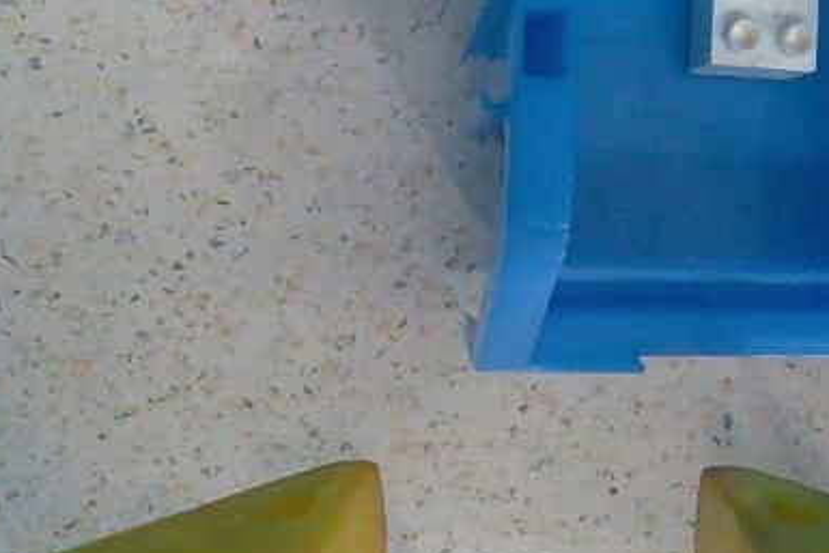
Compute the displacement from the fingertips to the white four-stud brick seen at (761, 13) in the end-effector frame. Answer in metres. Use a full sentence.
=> Move the gripper 0.061 m right, 0.013 m up and 0.167 m forward.
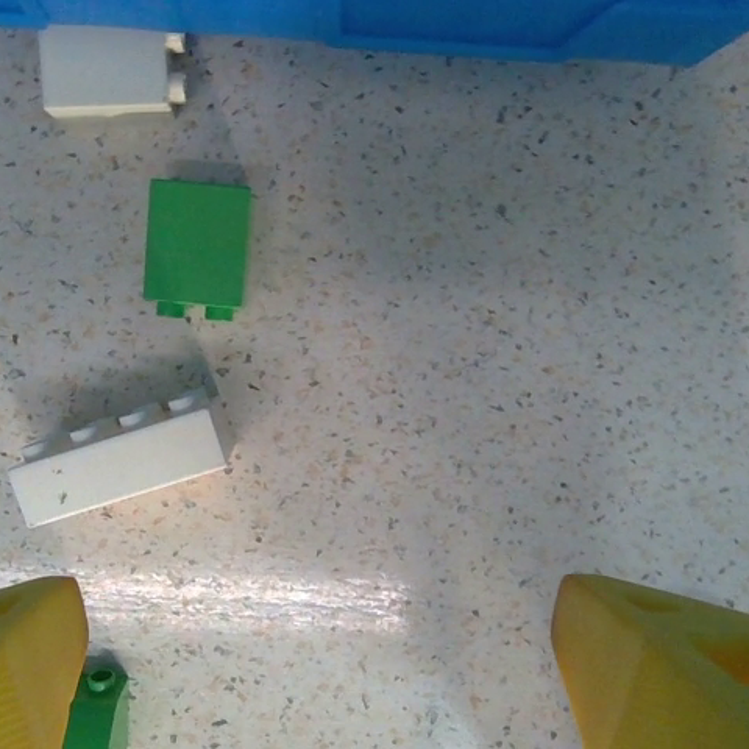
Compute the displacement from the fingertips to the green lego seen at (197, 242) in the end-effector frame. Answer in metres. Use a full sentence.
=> Move the gripper 0.037 m left, 0.026 m up and 0.123 m forward.
